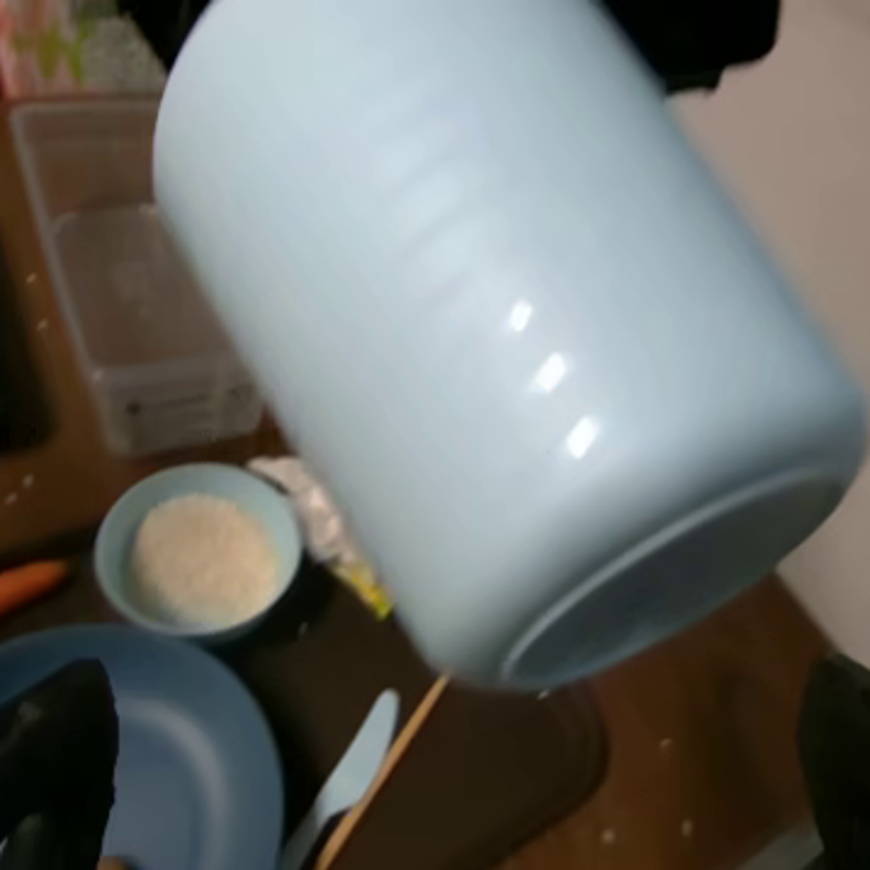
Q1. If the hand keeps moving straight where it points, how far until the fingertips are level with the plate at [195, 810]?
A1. 234 millimeters

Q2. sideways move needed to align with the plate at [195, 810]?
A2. left by 148 millimeters

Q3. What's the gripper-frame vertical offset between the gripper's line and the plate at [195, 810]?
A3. down by 297 millimeters

